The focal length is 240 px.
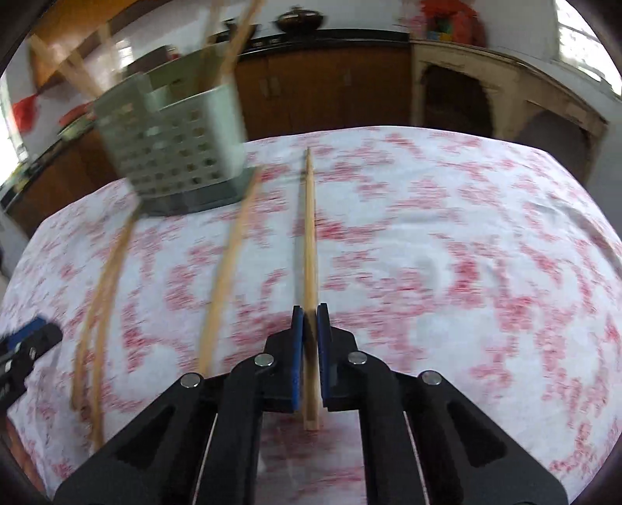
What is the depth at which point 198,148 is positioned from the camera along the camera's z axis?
0.162 metres

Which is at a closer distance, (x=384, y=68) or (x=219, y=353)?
(x=219, y=353)

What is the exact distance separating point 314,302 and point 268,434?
3.03 inches

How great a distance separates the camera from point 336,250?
0.159 meters

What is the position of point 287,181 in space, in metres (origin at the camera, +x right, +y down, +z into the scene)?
(-0.022, -0.066, 0.218)

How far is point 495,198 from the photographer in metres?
0.183

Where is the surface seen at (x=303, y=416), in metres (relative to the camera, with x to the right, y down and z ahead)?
(-0.003, 0.077, 0.094)

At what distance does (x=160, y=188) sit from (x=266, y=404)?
0.671 feet

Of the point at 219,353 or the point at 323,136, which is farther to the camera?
the point at 323,136

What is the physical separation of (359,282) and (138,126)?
20.2 cm

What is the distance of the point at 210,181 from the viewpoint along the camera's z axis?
0.187 metres

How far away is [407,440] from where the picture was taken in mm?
40

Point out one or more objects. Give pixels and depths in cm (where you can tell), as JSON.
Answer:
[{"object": "holder", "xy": [175, 155], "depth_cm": 16.2}, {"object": "white side table", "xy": [505, 78]}]

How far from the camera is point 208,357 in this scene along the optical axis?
0.116 m

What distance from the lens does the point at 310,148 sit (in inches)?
10.25

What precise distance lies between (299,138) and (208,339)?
255 millimetres

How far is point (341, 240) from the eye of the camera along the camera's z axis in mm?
164

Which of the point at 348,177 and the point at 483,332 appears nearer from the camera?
the point at 483,332
